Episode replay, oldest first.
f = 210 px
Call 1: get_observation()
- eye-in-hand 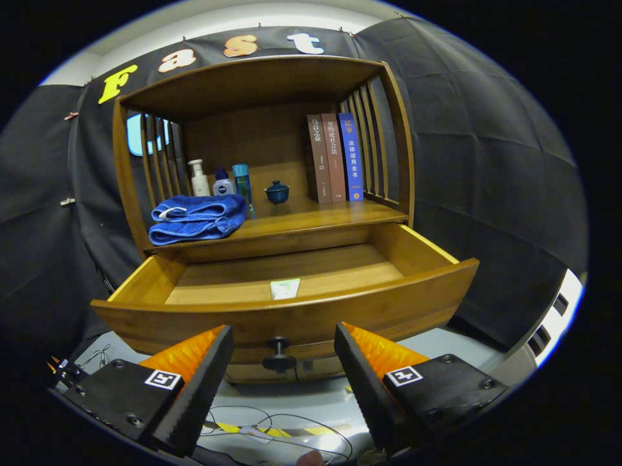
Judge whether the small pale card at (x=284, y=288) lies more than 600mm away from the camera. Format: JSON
{"result": false}
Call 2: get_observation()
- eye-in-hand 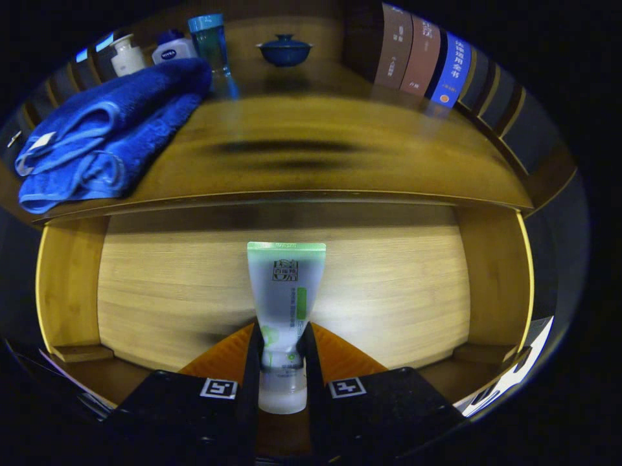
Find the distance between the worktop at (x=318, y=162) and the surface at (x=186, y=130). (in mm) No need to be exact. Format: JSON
{"result_mm": 100}
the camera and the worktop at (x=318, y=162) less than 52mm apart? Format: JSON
{"result": false}
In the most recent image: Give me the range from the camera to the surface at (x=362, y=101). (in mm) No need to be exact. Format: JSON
{"result_mm": 150}
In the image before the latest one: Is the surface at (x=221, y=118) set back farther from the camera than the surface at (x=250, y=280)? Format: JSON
{"result": true}
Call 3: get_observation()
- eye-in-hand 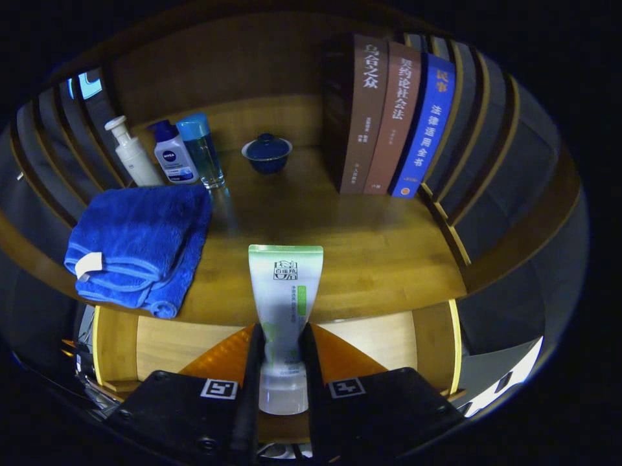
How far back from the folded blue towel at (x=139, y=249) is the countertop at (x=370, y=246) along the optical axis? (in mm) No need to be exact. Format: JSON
{"result_mm": 91}
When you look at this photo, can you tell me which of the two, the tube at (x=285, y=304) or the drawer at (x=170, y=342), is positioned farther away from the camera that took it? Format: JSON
{"result": "drawer"}
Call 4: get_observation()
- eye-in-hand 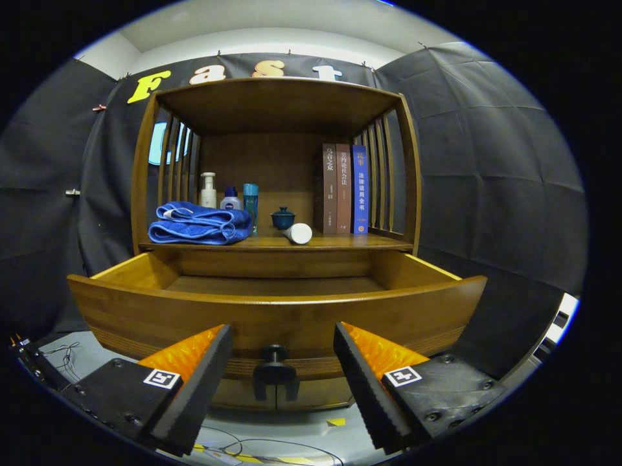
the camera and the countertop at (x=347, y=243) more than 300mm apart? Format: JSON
{"result": true}
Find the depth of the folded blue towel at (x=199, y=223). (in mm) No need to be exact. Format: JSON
{"result_mm": 328}
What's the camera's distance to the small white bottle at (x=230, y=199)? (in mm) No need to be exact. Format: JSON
{"result_mm": 540}
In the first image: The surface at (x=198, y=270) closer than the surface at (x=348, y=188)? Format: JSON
{"result": true}
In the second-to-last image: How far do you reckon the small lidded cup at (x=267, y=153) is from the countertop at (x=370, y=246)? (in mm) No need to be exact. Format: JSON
{"result_mm": 200}
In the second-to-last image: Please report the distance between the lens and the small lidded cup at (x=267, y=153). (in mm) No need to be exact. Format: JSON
{"result_mm": 277}
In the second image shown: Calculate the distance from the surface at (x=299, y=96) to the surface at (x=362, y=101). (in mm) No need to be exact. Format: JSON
{"result_mm": 56}
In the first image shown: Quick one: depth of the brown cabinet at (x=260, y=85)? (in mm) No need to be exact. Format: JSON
{"result_mm": 374}
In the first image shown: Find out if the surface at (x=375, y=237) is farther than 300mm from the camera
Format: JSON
{"result": true}
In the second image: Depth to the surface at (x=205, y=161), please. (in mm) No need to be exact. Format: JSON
{"result_mm": 103}
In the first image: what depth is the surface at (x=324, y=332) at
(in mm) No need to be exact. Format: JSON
{"result_mm": 195}
